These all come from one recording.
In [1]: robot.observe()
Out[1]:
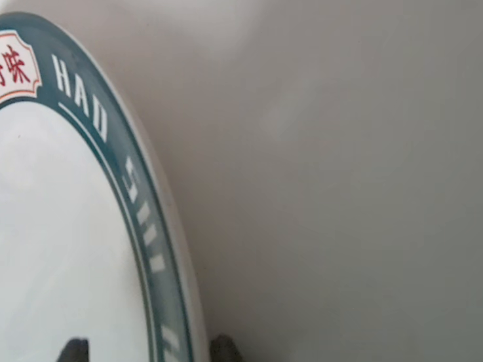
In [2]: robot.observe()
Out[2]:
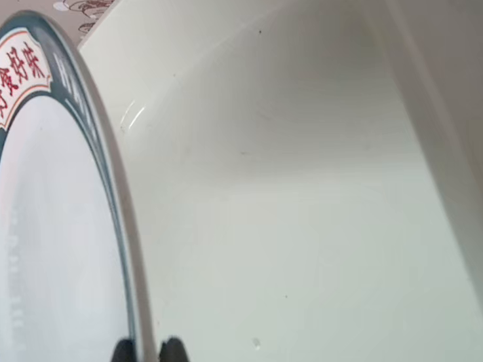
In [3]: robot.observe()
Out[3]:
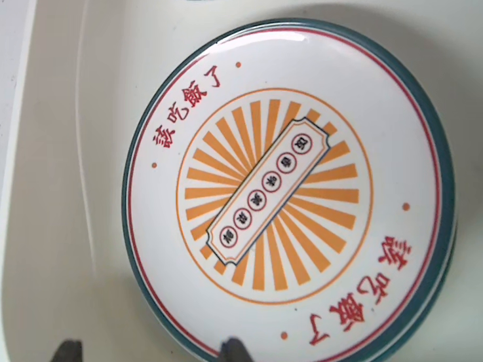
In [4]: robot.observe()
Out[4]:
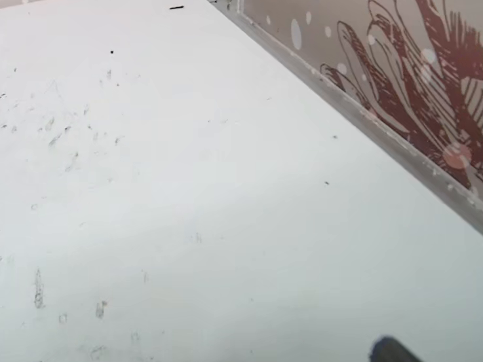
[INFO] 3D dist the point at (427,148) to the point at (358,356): 203 mm
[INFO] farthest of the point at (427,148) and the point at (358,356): The point at (427,148)
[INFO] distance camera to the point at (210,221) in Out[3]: 273 mm
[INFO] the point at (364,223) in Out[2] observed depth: 265 mm
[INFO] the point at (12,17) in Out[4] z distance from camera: 418 mm
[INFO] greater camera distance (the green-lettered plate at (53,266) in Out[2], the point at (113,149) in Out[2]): The green-lettered plate at (53,266) in Out[2]
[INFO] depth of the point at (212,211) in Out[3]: 274 mm
